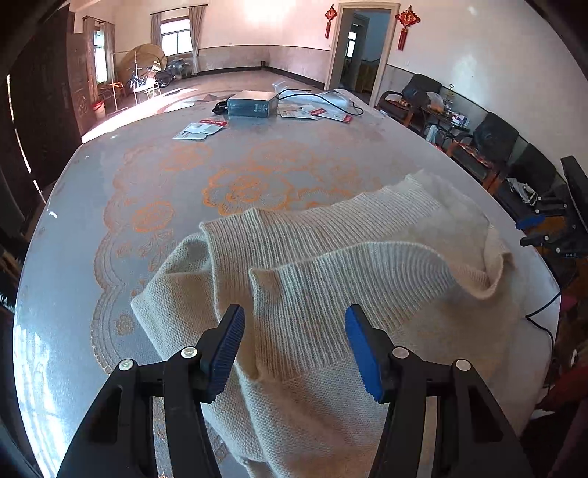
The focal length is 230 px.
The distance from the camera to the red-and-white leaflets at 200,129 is 15.3 inches.
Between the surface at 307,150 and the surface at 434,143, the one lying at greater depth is the surface at 434,143.
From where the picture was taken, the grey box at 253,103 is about 16.7 inches away.
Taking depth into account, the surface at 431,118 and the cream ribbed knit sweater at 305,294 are 131.7 inches apart.
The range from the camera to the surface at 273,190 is 11.2 inches.
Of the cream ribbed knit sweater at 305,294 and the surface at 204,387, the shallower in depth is the surface at 204,387.
